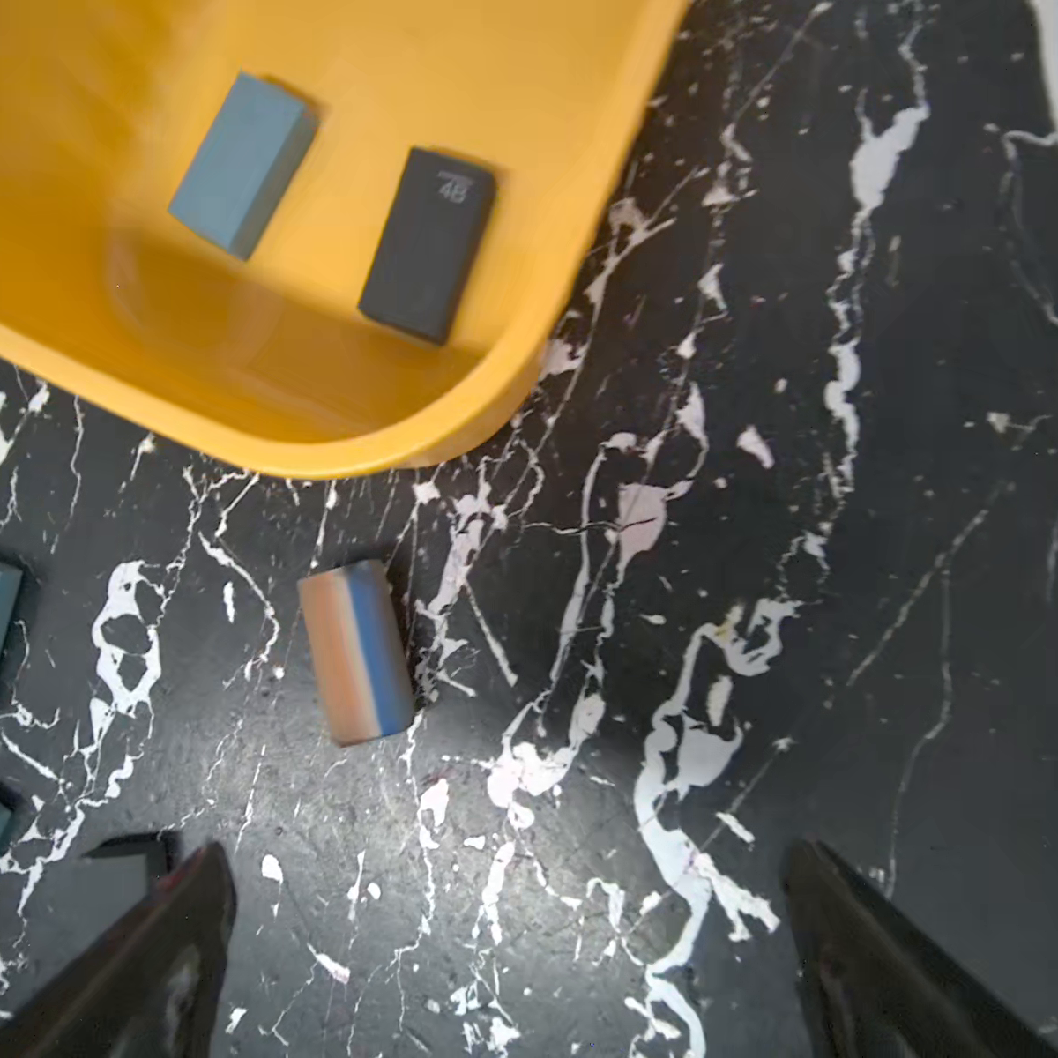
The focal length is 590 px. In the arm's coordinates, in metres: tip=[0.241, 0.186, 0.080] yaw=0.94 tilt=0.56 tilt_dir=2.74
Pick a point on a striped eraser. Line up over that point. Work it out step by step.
Striped eraser: pixel (357, 652)
Spot straight below the gripper: (550, 752)
Gap right in the picture ≈ -0.050 m
Gap up in the picture ≈ 0.026 m
Picture right, in the arm's axes = (cos(yaw), sin(yaw)) = (cos(0.94), sin(0.94)) = (0.590, 0.808)
Picture up, in the arm's axes = (-sin(yaw), cos(yaw)) = (-0.808, 0.590)
Move = gap right × picture right + gap up × picture up = -0.050 × (0.590, 0.808) + 0.026 × (-0.808, 0.590) = (-0.051, -0.025) m
New position = tip + move = (0.241, 0.186) + (-0.051, -0.025) = (0.190, 0.161) m
Distance to move = √((-0.051)² + (-0.025)²) = 0.057 m
Already lined up (within 0.02 m)? 0.057 ≥ 0.02, so no
